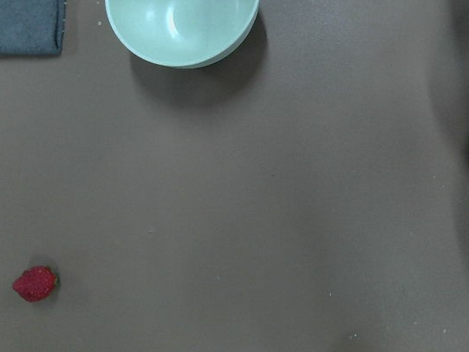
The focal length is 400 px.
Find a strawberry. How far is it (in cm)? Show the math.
Position in the image: (35, 283)
Edge pixels: (24, 270), (49, 295)
Apparent size = √((49 - 24)² + (295 - 270)²) = 35 px
Real size ≈ 3.3 cm
Distance from the camera = focal length · real size / apparent size = 400 · 3.3 / 35 = 37.7 cm
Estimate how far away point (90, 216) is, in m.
0.38
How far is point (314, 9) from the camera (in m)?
0.37
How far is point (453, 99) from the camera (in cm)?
34.9
